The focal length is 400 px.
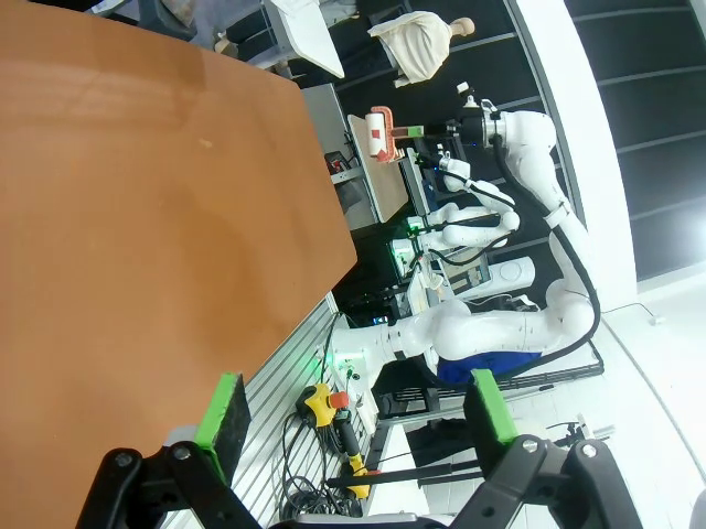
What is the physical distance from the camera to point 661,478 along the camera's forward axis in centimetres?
142.4

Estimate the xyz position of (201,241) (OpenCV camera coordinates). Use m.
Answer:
(-0.223, -0.042, 0.560)

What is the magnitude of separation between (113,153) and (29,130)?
127 millimetres

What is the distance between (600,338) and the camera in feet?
9.09

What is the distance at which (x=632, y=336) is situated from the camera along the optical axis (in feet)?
8.50

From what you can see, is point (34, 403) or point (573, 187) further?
point (573, 187)

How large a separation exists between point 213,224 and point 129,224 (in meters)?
0.17

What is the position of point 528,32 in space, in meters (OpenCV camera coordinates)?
(1.444, -1.952, 2.648)

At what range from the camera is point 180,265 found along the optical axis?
0.51 m

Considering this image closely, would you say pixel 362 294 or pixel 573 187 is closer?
pixel 362 294

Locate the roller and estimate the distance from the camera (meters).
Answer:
[381,135], 0.918 meters

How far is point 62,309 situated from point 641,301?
3.90m

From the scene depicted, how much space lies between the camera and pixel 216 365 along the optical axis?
519mm

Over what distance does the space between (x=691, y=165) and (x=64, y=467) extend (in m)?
4.25

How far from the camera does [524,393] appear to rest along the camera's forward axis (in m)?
2.45

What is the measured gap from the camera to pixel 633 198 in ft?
9.41

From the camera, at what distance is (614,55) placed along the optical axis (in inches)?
99.44
